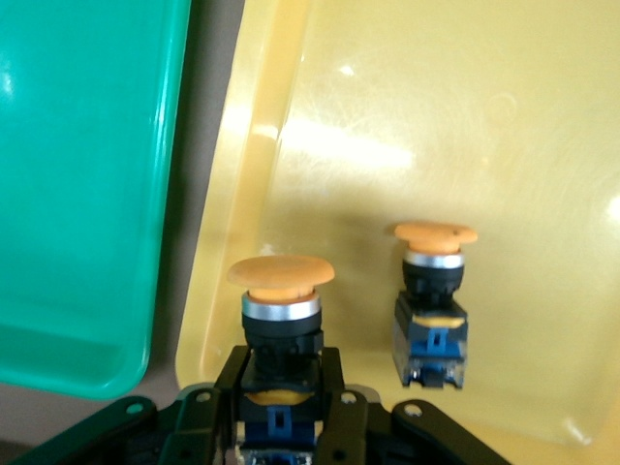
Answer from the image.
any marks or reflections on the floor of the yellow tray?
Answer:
Yes, it has bright glare spots and faint scuffs on its glossy surface.
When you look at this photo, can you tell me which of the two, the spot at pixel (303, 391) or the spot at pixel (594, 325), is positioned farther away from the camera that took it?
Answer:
spot at pixel (594, 325)
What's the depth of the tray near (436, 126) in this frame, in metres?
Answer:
0.194
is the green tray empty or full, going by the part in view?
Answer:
empty in the visible part
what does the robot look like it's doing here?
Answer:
It appears to be picking or placing mushroom-head push-button switches at the yellow tray.
